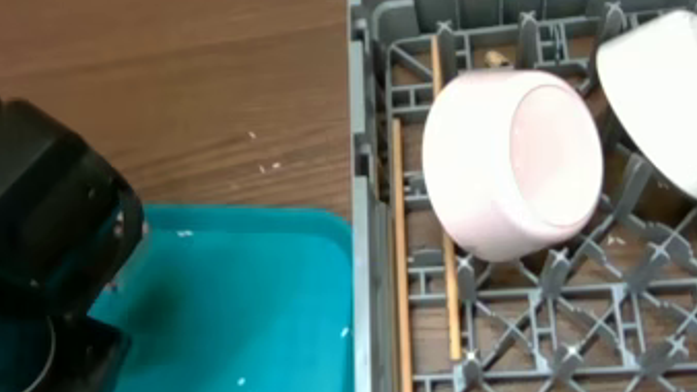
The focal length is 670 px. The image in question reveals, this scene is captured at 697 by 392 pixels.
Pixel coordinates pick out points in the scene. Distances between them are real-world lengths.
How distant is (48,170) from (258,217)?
23.1 centimetres

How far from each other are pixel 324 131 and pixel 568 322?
0.763 feet

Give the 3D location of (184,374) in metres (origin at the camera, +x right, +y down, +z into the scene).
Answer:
(-0.116, 0.127, 0.474)

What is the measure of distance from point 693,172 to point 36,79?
1.784 ft

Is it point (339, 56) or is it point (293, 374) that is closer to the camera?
point (293, 374)

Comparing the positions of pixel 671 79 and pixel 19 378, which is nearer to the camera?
pixel 19 378

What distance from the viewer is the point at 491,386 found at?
423 millimetres

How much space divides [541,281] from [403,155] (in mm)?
139

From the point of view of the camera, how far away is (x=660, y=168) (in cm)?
36.4

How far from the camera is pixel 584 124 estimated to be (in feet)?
1.288

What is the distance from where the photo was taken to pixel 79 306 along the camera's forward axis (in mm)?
350

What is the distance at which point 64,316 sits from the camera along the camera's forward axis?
0.351m

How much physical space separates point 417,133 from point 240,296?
17.9cm

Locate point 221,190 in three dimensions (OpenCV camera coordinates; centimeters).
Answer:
(-10.0, -0.4, 52.9)

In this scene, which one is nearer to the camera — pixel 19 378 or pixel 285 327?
pixel 19 378

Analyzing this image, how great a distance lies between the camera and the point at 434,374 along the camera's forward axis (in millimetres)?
425

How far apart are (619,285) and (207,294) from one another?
28.6cm

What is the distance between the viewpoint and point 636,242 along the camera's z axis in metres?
0.441

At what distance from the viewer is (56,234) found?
0.939 ft

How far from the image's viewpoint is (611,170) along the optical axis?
45.0 cm

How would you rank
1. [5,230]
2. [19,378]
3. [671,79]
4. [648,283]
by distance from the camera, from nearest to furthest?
[5,230] → [19,378] → [671,79] → [648,283]

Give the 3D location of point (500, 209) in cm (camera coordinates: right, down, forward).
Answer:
(8.1, 0.7, 35.8)

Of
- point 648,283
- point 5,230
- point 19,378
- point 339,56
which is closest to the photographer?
point 5,230
